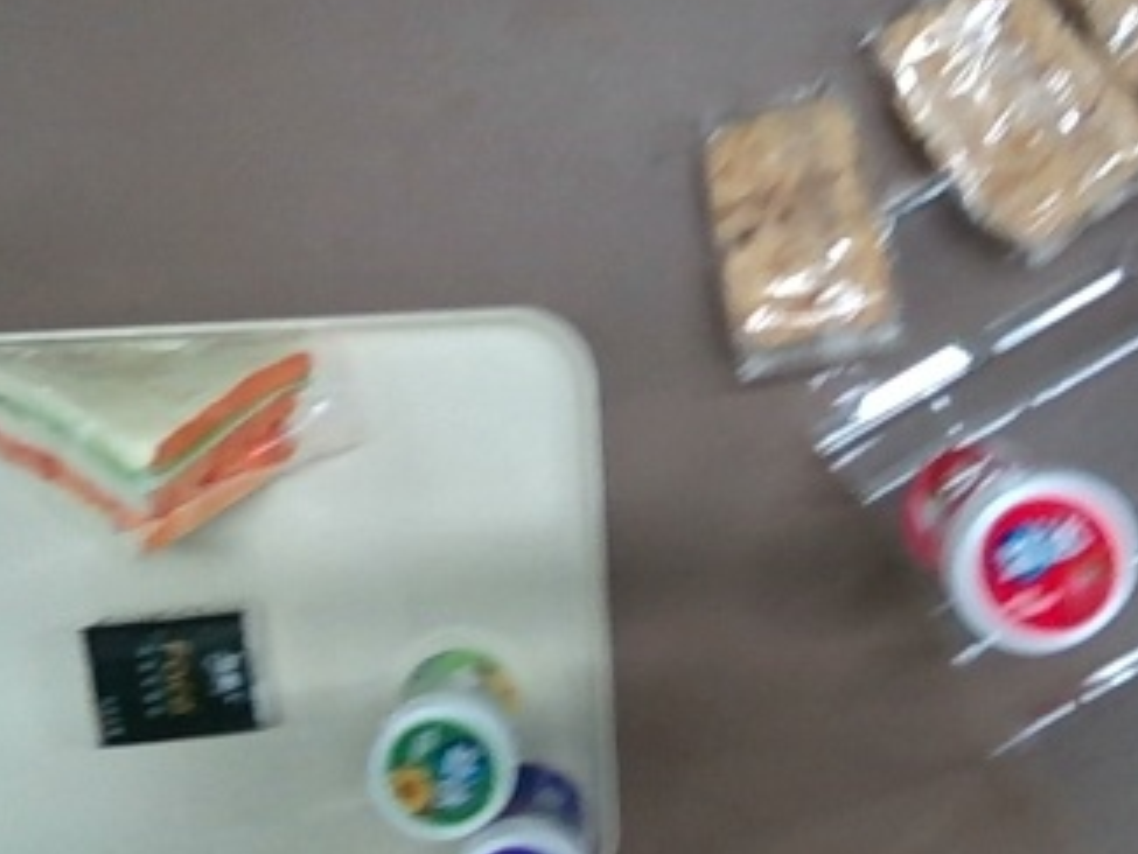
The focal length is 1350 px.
To hold on to the lid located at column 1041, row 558 with a single half-width crop, which side should I cut away, left or right?
left
Is it false that the lid sits left of the photo's centre?
yes
